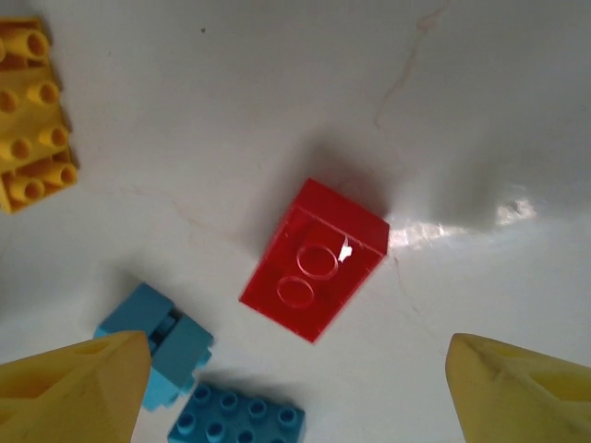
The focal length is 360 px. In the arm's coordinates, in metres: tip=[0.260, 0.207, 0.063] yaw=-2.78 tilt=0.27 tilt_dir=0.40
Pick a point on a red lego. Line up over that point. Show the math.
Red lego: at (327, 245)
Spot straight below the gripper: (322, 285)
Offset right in the image ≈ 0.001 m
Offset up in the image ≈ 0.017 m
Image right, in the arm's axes = (cos(yaw), sin(yaw)) = (cos(-2.78), sin(-2.78)) = (-0.935, -0.354)
Image up, in the arm's axes = (-sin(yaw), cos(yaw)) = (0.354, -0.935)
Move = offset right * image right + offset up * image up = 0.001 * (-0.935, -0.354) + 0.017 * (0.354, -0.935) = (0.005, -0.016) m
New position = tip + move = (0.260, 0.207) + (0.005, -0.016) = (0.265, 0.191) m
Distance to move = sqrt(0.005^2 + (-0.016)^2) = 0.017 m
Lined up before moving (within 0.02 m)? 0.017 < 0.02, so yes
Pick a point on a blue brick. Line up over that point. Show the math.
Blue brick: at (218, 415)
Spot straight below the gripper: (322, 285)
Offset right in the image ≈ -0.053 m
Offset up in the image ≈ -0.101 m
Image right, in the arm's axes = (cos(yaw), sin(yaw)) = (cos(-2.78), sin(-2.78)) = (-0.935, -0.354)
Image up, in the arm's axes = (-sin(yaw), cos(yaw)) = (0.354, -0.935)
Move = offset right * image right + offset up * image up = -0.053 * (-0.935, -0.354) + (-0.101) * (0.354, -0.935) = (0.014, 0.113) m
New position = tip + move = (0.260, 0.207) + (0.014, 0.113) = (0.274, 0.320) m
Distance to move = sqrt(0.014^2 + 0.113^2) = 0.114 m
Lined up before moving (within 0.02 m)? 0.114 >= 0.02, so no
